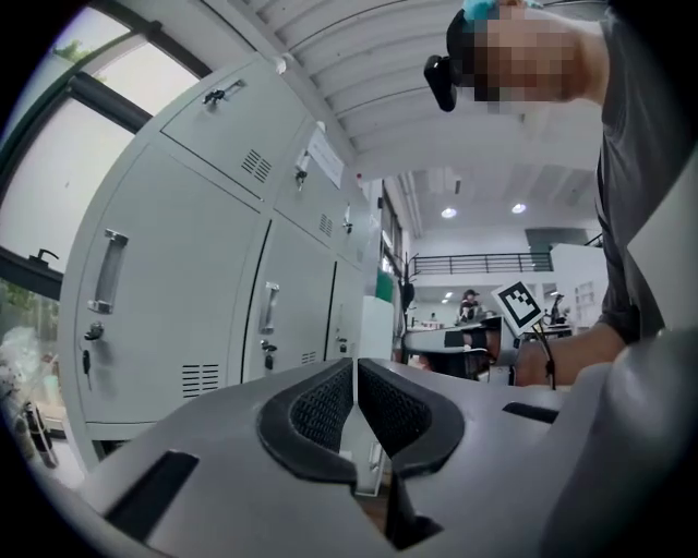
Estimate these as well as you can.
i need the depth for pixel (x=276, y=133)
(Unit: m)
0.336 metres
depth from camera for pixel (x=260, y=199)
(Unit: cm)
32.1 centimetres
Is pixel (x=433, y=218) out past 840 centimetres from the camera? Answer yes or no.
no
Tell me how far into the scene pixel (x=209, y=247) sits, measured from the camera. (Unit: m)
0.232 metres
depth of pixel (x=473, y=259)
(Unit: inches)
208.6 inches
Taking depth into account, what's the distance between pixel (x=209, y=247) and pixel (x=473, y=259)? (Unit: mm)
6917 millimetres
